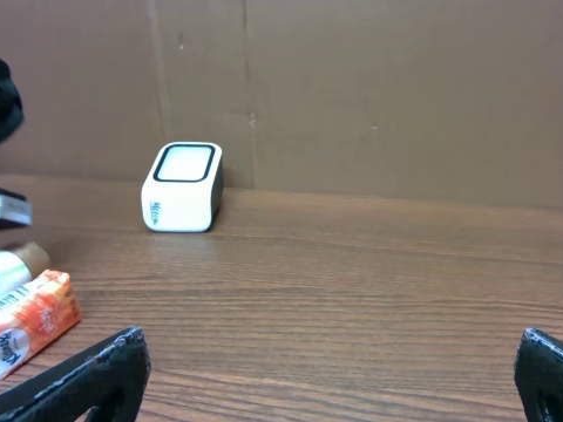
Prompt: Determine the axial distance between the fingertips and the orange packet at (x=17, y=324).
Response: Estimated 15.5 cm.

Prompt: Work out how far left or right the orange packet at (x=17, y=324) is from the claw.
Response: Probably 24.4 cm left.

